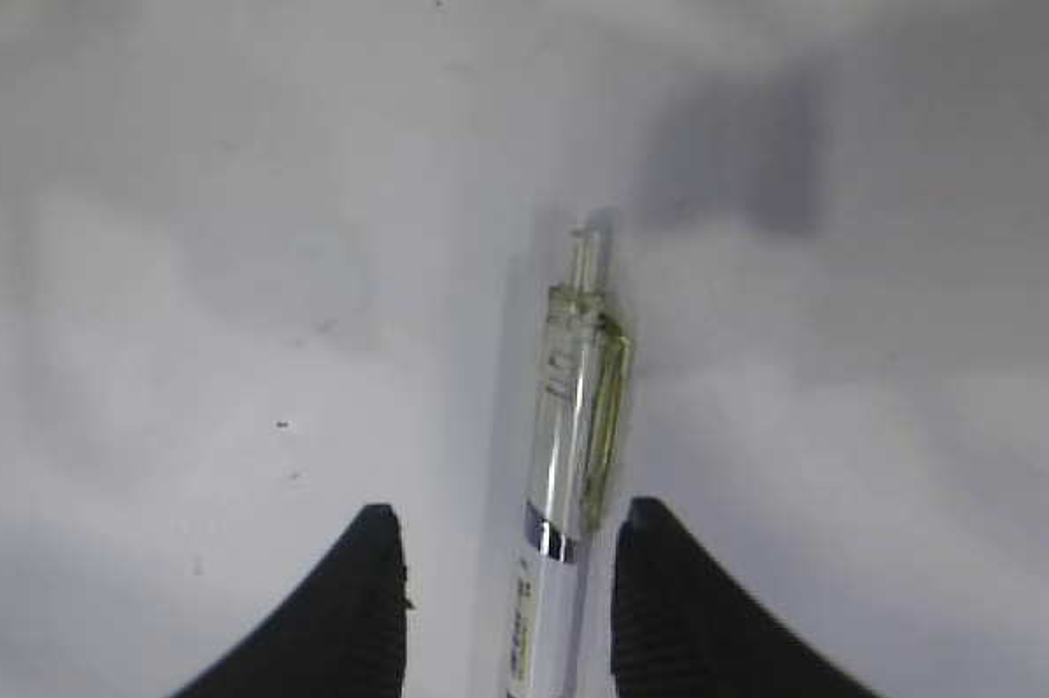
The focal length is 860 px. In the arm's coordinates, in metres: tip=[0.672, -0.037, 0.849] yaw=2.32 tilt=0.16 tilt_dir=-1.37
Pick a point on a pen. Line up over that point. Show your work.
Pen: pixel (586, 353)
Going straight down, the gripper lands at: (528, 404)
Error right in the picture ≈ 0.011 m
Error up in the picture ≈ 0.010 m
Picture right, in the arm's axes = (cos(yaw), sin(yaw)) = (cos(2.32), sin(2.32)) = (-0.681, 0.732)
Picture up, in the arm's axes = (-sin(yaw), cos(yaw)) = (-0.732, -0.681)
Move = error right × picture right + error up × picture up = 0.011 × (-0.681, 0.732) + 0.010 × (-0.732, -0.681) = (-0.015, 0.001) m
Goal = tip + move = (0.672, -0.037) + (-0.015, 0.001) = (0.657, -0.036) m
Length of the move = √((-0.015)² + 0.001²) = 0.015 m
Lined up already (within 0.02 m)? 0.015 < 0.02, so yes
